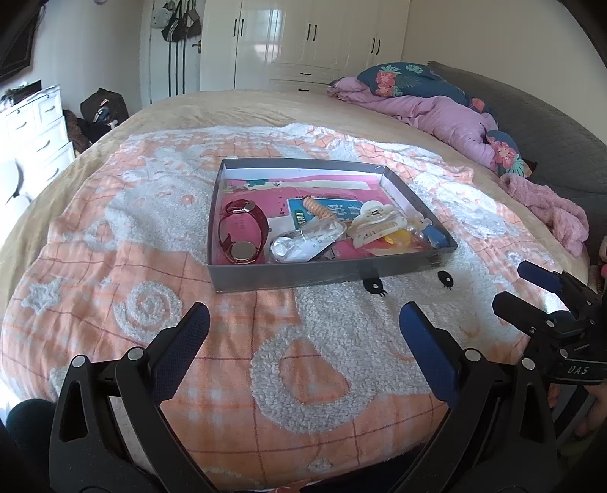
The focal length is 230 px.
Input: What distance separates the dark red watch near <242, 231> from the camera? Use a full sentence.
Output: The dark red watch near <242, 231> appears at a camera distance of 278 millimeters.
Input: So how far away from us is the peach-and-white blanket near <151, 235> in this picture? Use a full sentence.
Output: From the viewpoint of this photo, the peach-and-white blanket near <151, 235> is 245 millimeters away.
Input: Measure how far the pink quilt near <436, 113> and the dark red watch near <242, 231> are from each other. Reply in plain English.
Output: Straight-line distance, the pink quilt near <436, 113> to the dark red watch near <242, 231>: 1244 millimeters.
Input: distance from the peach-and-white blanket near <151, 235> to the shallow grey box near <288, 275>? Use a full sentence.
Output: Between the peach-and-white blanket near <151, 235> and the shallow grey box near <288, 275>, the distance is 181 millimeters.
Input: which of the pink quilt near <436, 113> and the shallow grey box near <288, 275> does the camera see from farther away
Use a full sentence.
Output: Of the pink quilt near <436, 113> and the shallow grey box near <288, 275>, the one farther from the camera is the pink quilt.
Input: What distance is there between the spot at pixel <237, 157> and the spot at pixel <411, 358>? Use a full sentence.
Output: Going straight from the spot at pixel <237, 157> to the spot at pixel <411, 358> covers 453 millimeters.
